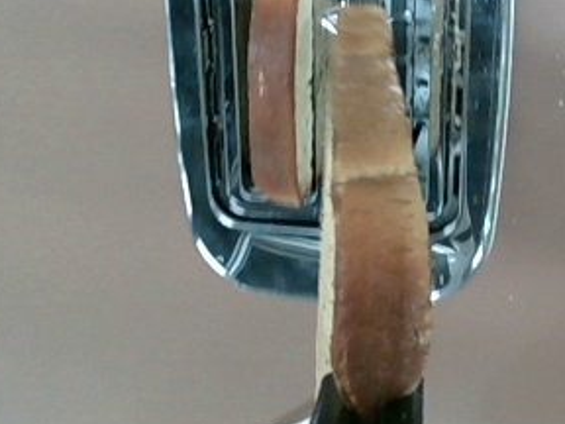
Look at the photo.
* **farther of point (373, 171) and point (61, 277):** point (61, 277)
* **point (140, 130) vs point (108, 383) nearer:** point (140, 130)
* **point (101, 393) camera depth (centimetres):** 68
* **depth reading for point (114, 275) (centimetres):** 63
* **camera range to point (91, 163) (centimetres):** 60
